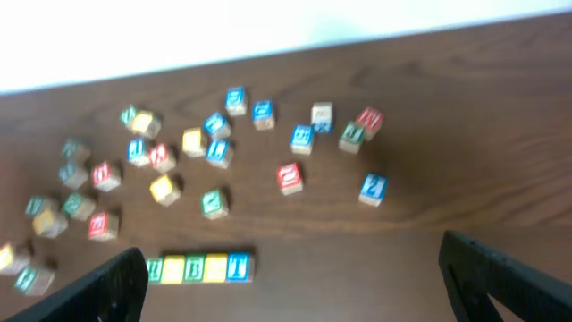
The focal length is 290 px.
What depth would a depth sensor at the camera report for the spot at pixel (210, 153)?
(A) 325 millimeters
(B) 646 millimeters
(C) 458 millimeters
C
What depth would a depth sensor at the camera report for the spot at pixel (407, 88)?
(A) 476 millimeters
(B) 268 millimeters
A
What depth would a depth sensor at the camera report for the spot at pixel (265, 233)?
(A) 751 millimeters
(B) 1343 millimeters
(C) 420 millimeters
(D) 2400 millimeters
C
